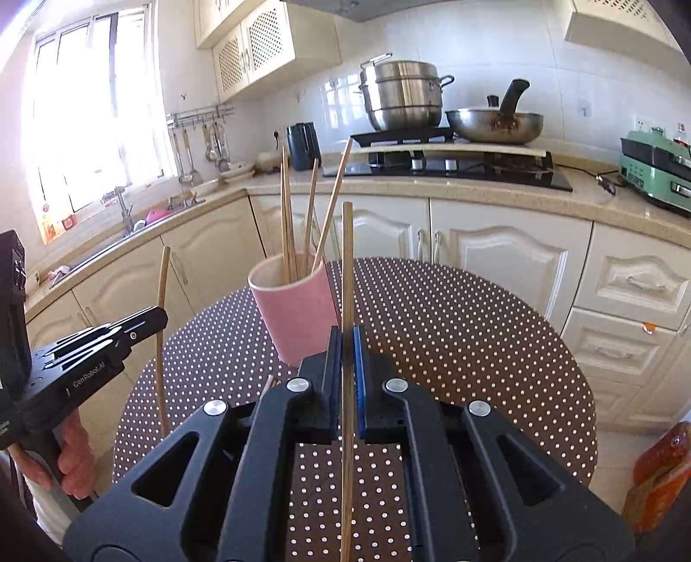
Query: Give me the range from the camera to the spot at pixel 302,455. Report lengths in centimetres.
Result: 19.2 centimetres.
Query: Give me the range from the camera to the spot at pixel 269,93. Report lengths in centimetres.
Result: 144.5 centimetres.
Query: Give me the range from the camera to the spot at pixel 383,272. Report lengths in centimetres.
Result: 44.7 centimetres.
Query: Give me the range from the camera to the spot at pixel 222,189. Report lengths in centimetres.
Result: 122.6 centimetres.
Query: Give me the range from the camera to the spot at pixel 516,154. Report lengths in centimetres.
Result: 65.4 centimetres.
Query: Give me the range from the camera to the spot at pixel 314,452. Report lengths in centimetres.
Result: 19.4 centimetres.
